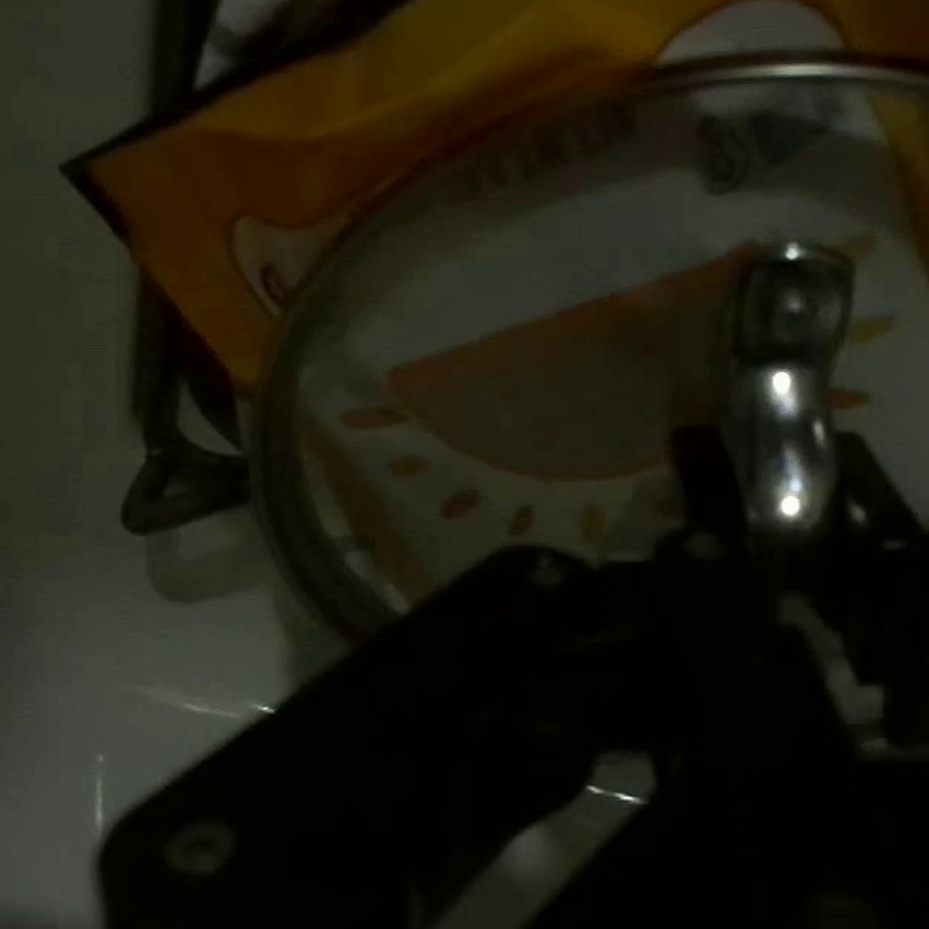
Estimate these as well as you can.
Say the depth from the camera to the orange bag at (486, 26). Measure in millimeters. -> approximately 151 mm
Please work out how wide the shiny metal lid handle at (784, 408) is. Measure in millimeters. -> approximately 15 mm
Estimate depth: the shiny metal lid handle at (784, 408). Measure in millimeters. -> approximately 160 mm
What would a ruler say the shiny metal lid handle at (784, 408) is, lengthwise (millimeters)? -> approximately 47 mm
